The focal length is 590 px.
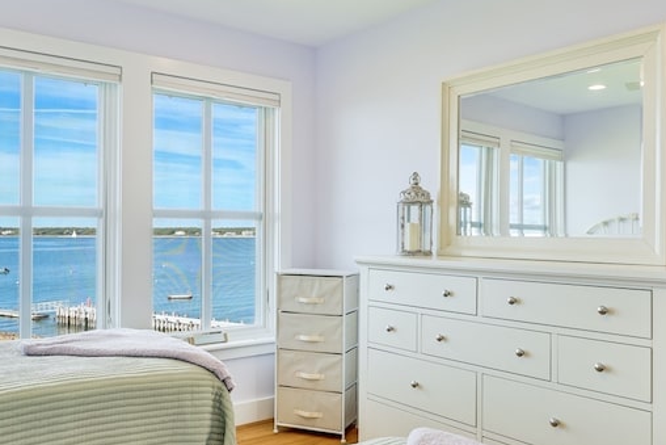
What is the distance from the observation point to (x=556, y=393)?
2.24 m

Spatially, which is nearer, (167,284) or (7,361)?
(7,361)

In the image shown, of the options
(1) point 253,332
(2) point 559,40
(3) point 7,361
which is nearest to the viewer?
(3) point 7,361

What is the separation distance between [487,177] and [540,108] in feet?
1.40

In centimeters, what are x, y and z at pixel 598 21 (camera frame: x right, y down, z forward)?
(114, -86, 261)

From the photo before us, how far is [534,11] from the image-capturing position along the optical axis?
286 cm

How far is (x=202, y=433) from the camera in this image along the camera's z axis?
6.88ft

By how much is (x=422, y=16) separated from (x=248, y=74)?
3.79 ft

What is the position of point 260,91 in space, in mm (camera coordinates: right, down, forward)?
(-478, -858, 3891)

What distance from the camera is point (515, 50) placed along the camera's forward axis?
9.64 ft

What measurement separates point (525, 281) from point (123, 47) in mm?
2500

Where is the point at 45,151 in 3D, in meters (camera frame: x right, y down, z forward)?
(-1.56, -0.38, 3.18)

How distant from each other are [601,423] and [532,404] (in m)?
0.27

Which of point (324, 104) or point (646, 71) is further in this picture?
point (324, 104)

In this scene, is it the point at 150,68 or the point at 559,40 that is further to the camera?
the point at 150,68

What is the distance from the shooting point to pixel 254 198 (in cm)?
400

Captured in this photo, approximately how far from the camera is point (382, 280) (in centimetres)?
297

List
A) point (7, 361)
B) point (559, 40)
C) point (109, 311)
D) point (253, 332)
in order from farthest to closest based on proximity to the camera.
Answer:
point (253, 332) → point (109, 311) → point (559, 40) → point (7, 361)

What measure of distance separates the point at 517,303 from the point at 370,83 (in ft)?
6.26

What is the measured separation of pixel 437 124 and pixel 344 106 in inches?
33.9

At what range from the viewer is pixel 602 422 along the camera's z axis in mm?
2097

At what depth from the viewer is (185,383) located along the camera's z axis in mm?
2096

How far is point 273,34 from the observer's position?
3.90 m
